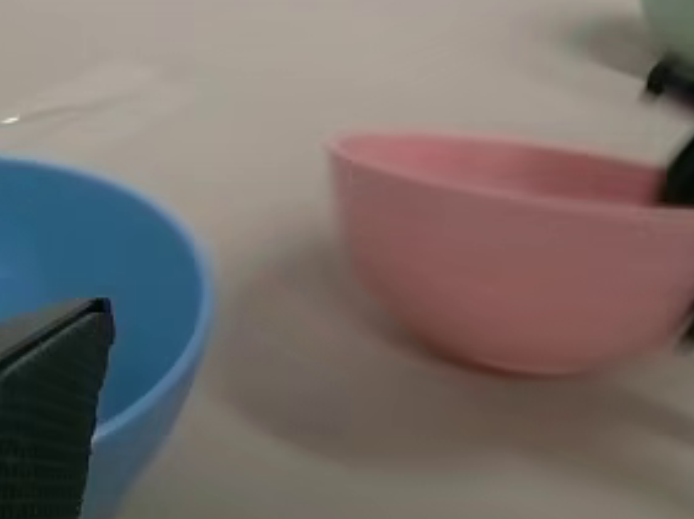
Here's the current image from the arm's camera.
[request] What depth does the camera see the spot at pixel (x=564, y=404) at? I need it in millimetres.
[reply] 299 millimetres
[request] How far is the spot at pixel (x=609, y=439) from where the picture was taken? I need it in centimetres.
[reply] 28.8 centimetres
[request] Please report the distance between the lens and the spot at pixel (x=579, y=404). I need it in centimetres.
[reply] 29.9 centimetres
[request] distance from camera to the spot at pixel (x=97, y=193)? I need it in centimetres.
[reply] 27.3 centimetres
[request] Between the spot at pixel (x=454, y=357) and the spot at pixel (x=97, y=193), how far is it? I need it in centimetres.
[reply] 12.2 centimetres
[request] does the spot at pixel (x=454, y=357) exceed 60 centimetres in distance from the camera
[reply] no
